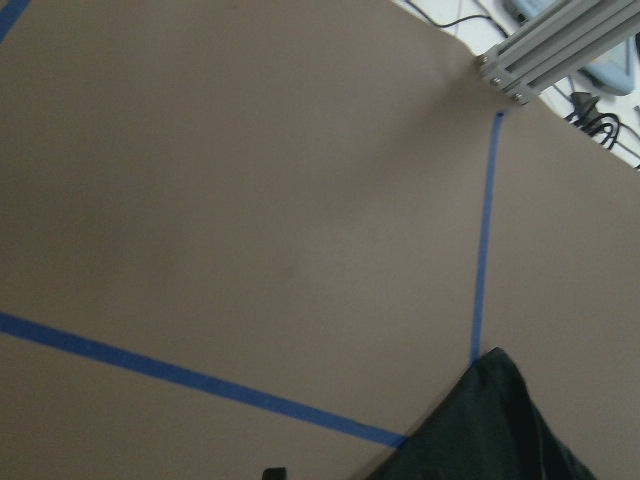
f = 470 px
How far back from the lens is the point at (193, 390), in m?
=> Approx. 0.279m.
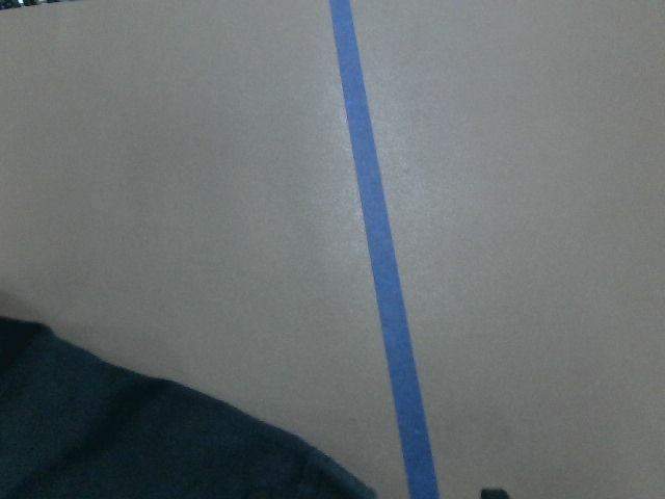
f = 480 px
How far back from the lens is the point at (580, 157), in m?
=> Approx. 0.208m.
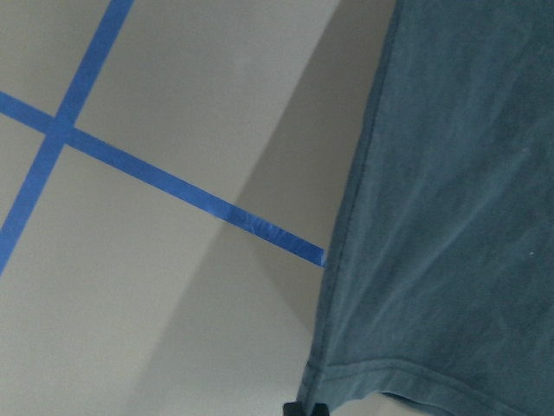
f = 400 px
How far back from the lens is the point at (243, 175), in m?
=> Approx. 0.227m.
